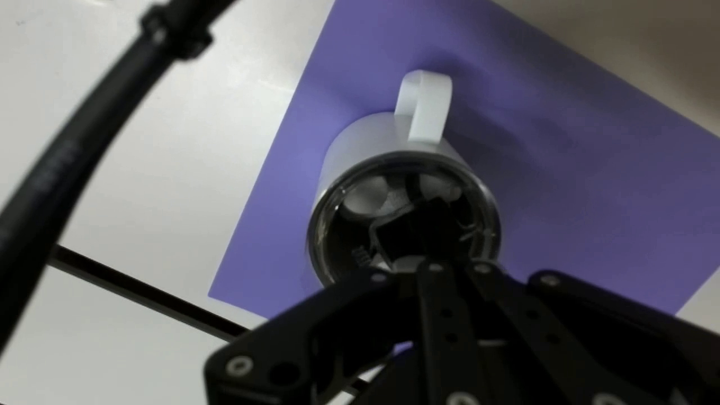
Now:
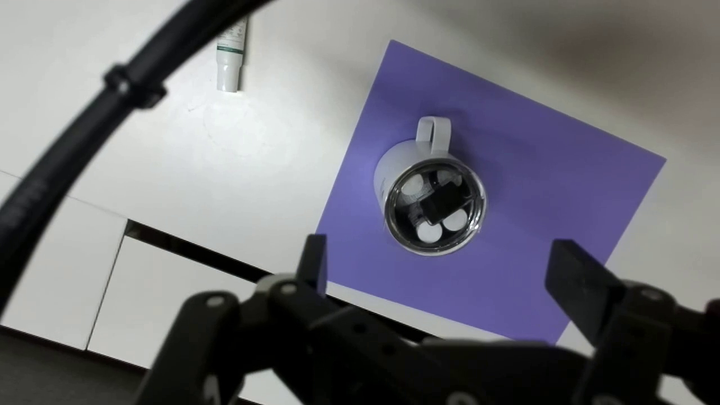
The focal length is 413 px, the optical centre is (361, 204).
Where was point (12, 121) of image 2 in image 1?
out of view
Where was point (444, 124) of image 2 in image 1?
[440, 88]
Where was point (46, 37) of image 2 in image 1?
out of view
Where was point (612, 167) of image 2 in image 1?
[704, 186]
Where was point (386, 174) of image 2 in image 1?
[331, 165]
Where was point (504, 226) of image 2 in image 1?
[520, 258]
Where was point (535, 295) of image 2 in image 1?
hidden
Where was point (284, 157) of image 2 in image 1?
[181, 119]
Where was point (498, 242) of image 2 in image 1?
hidden
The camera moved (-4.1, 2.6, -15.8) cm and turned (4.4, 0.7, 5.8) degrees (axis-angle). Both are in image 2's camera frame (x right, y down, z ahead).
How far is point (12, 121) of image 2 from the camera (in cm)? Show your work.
In image 1: out of view, so can't triangulate
Depth ≈ 38.8 cm
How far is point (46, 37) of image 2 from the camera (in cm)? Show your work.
In image 1: out of view, so can't triangulate
Depth ≈ 36.8 cm
